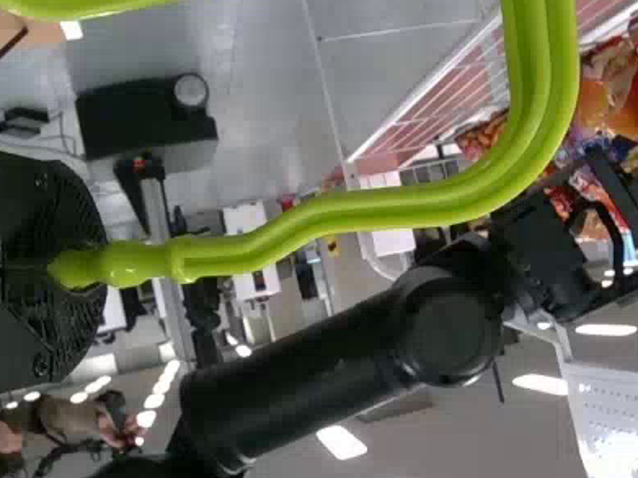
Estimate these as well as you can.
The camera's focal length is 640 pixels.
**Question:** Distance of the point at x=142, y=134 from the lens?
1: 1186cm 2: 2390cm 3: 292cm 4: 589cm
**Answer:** 3

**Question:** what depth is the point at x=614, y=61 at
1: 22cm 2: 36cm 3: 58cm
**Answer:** 3

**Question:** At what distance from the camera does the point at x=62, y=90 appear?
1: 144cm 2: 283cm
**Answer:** 2

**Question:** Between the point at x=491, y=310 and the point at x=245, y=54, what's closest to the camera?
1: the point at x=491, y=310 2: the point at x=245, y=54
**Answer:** 1

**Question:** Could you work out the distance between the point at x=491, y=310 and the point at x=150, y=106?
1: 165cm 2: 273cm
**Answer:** 2

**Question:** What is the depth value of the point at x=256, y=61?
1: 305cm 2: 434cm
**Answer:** 1

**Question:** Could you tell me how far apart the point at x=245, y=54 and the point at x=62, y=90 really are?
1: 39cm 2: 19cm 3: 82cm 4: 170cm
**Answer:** 3

